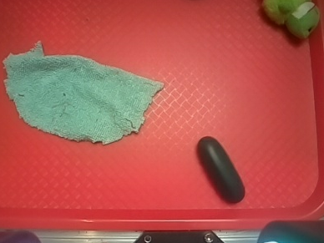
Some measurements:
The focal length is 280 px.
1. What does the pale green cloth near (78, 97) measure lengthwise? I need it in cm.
approximately 16.3 centimeters
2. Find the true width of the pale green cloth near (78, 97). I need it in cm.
approximately 9.0 centimeters
